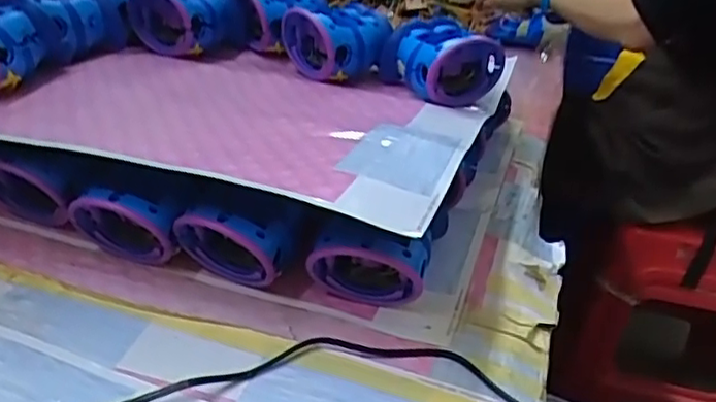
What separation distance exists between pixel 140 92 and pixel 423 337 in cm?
30.7

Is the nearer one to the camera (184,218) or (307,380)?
(307,380)

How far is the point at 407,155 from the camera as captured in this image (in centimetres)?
49.3

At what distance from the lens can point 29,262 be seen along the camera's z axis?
504 mm

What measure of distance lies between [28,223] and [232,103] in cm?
18.8

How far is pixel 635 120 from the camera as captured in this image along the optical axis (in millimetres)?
1013

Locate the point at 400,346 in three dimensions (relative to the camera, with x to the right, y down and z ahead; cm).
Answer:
(2.9, 9.7, 45.1)

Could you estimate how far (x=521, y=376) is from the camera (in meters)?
0.449

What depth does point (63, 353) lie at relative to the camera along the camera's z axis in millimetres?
419

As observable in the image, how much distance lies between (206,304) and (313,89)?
24.0cm

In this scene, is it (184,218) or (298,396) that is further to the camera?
(184,218)

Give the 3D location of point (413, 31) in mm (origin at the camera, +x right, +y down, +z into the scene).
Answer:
(51, -158, 629)

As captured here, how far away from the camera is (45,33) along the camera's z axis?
0.562 meters

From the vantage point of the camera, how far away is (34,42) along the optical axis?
55.1cm

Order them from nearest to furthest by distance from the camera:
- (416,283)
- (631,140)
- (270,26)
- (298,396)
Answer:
1. (298,396)
2. (416,283)
3. (270,26)
4. (631,140)

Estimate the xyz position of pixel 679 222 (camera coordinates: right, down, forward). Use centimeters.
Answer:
(53.3, 3.5, 112.1)

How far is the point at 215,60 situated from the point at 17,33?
184 millimetres

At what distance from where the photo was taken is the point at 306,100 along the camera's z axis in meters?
0.584

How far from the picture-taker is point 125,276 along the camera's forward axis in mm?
495

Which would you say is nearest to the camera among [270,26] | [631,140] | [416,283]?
[416,283]

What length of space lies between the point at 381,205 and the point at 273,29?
0.315 metres

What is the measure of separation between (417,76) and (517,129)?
21.3cm

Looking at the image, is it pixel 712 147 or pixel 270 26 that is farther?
pixel 712 147
